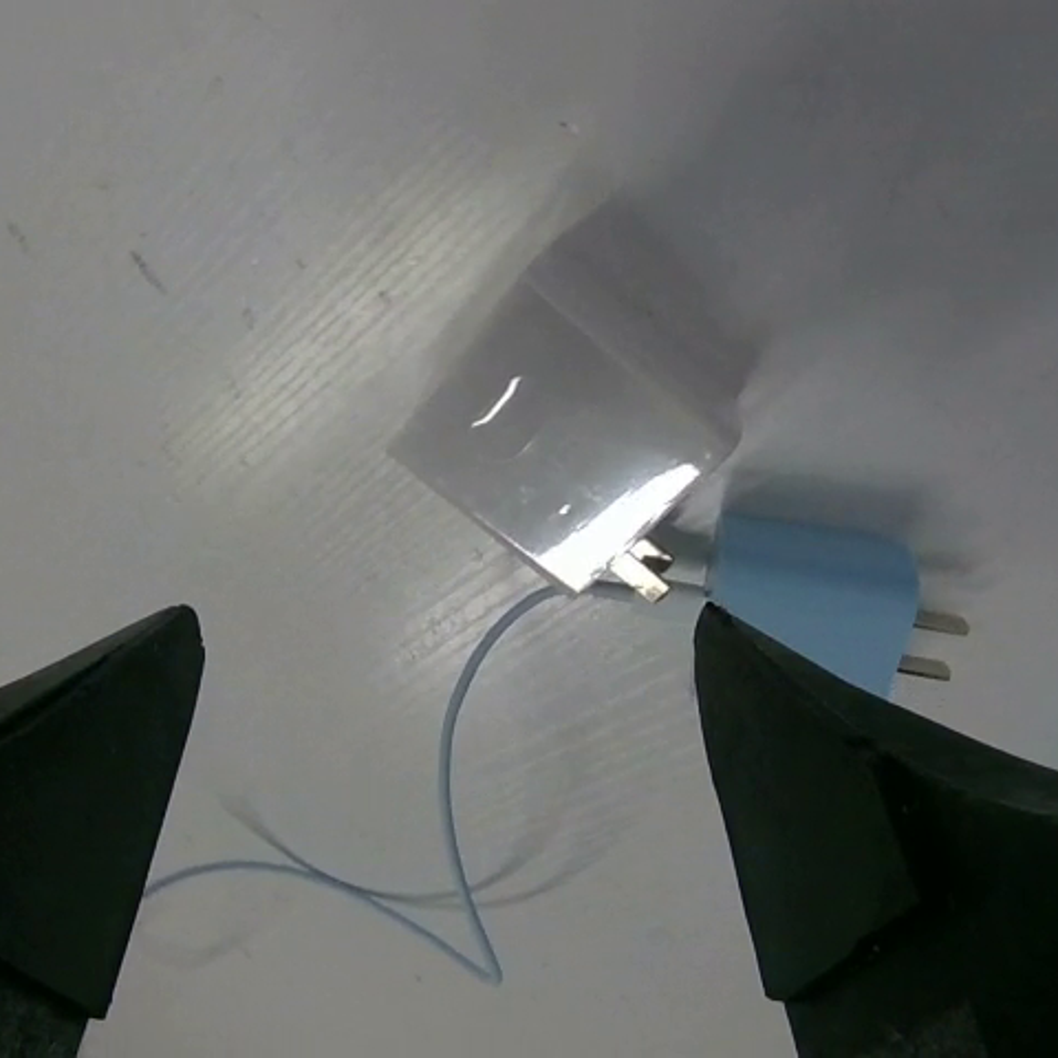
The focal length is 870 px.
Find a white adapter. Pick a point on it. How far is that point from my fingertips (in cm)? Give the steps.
Where the fingertips would meet: at (442, 632), depth: about 14.9 cm
White adapter: at (580, 417), depth: about 18.0 cm
Forward = object depth - fingertip depth = 18.0 - 14.9 = 3.1 cm
Right of the fingertips: about 2.8 cm
Down from the fingertips: about -4.1 cm
Total distance = sqrt(forward^2 + right^2 + down^2) = sqrt(3.1^2 + 2.8^2 + (-4.1)^2) = 5.9 cm
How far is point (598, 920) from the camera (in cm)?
28.5
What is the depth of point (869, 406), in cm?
19.0
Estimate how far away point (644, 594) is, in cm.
20.4
